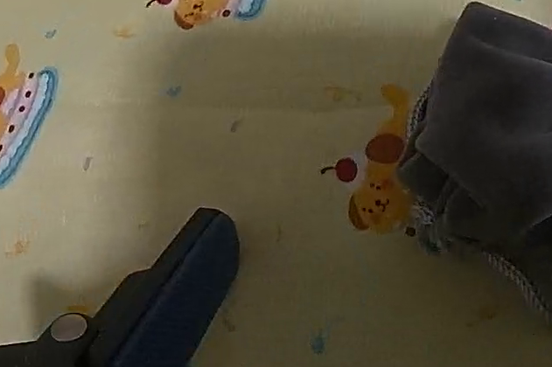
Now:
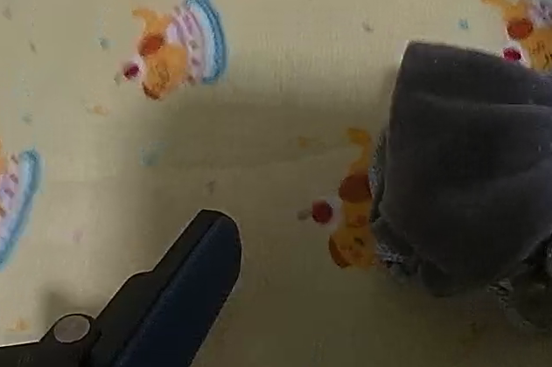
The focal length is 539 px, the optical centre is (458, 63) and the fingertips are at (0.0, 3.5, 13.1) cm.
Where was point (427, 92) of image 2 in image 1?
[479, 39]
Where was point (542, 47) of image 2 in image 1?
out of view
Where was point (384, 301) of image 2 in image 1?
[396, 273]
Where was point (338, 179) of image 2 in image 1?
[367, 137]
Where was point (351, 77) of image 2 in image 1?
[393, 31]
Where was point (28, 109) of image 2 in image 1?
[52, 24]
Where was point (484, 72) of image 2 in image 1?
[535, 36]
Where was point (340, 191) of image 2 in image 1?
[368, 150]
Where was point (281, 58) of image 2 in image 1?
[323, 2]
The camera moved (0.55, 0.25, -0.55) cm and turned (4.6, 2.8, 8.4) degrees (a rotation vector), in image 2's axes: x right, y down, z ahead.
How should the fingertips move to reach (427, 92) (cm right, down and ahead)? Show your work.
Same point in image 1: (479, 39)
Lens distortion: small
With the camera's turn undone = (479, 39) rotated by (-4.6, -2.8, -8.4) degrees = (452, 81)
Parallax in x = 452 − 427 = 25 px
Pixels from centre = 452 − 458 = -6 px
Depth = (focal length × move right − pixels from centre × move ahead) / parallax = (539 × 0.55 − (-6) × (-0.55)) / 25 = (296.45 − 3.3) / 25 = 293.15 / 25 = 11.7 cm
Right of the camera = (x − centre x) × depth / focal length = (427 − 458) × 11.7 / 539 = -0.7 cm
Down from the camera = (y − centre y) × depth / focal length = (92 − 63) × 11.7 / 539 = 0.6 cm
Offset = (right, down, depth) − fingertips = (-0.7, 0.6, 11.7) − (0.0, 3.5, 13.1) = (-0.7, -2.9, -1.4) cm
Is that point where the fingertips would close? no
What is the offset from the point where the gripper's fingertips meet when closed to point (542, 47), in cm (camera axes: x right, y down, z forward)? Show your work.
Same point in image 1: out of view, so can't triangulate
Depth by eye ≈ 16.7 cm
Right of the camera = (x − centre x) × depth / focal length = (542 − 458) × 16.7 / 539 = 2.6 cm
Down from the camera = (y − centre y) × depth / focal length = (47 − 63) × 16.7 / 539 = -0.5 cm
Offset = (right, down, depth) − fingertips = (2.6, -0.5, 16.7) − (0.0, 3.5, 13.1) = (2.6, -4.0, 3.6) cm
Is that point where the fingertips would close? no
